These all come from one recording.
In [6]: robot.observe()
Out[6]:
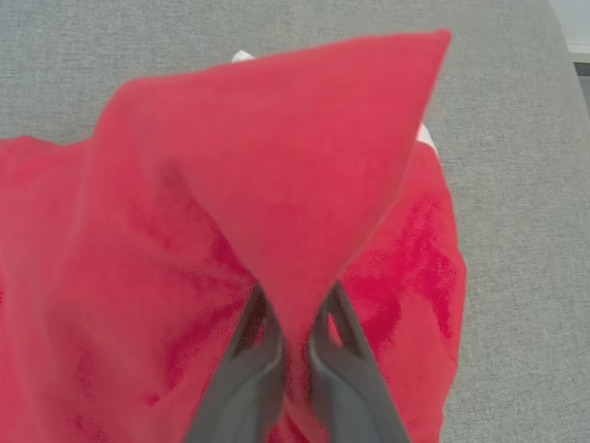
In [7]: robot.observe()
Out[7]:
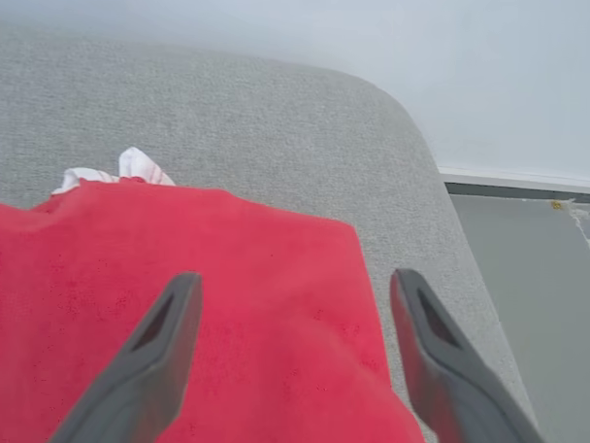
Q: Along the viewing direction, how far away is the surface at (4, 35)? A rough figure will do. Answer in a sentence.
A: The distance between the lens and the surface at (4, 35) is 302 millimetres.
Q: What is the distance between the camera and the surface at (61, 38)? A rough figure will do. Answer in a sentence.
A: From where the picture was taken, the surface at (61, 38) is about 319 millimetres away.
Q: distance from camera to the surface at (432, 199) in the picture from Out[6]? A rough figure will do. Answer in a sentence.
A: Relative to the camera, the surface at (432, 199) in the picture from Out[6] sits at a depth of 256 millimetres.
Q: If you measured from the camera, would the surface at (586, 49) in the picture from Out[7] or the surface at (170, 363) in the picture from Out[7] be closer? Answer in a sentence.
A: The surface at (586, 49) in the picture from Out[7] and the surface at (170, 363) in the picture from Out[7] differ in depth, and the closer of them is the surface at (170, 363) in the picture from Out[7].
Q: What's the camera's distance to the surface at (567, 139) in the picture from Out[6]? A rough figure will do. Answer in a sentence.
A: From the lens, the surface at (567, 139) in the picture from Out[6] is about 338 millimetres away.
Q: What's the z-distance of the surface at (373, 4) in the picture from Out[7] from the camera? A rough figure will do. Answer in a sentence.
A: From the look of it, the surface at (373, 4) in the picture from Out[7] is 505 millimetres from the camera.
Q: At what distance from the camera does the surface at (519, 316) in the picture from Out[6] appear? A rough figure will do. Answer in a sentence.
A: The distance from the camera to the surface at (519, 316) in the picture from Out[6] comes out to 275 millimetres.
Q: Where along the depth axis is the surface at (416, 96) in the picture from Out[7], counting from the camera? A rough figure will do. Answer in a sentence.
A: The camera is separated from the surface at (416, 96) in the picture from Out[7] by 640 millimetres.
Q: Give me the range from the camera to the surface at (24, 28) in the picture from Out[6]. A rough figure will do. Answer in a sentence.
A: Relative to the camera, the surface at (24, 28) in the picture from Out[6] sits at a depth of 272 millimetres.
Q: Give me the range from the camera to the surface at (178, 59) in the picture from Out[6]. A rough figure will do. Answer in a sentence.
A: The surface at (178, 59) in the picture from Out[6] has a depth from the camera of 281 millimetres.
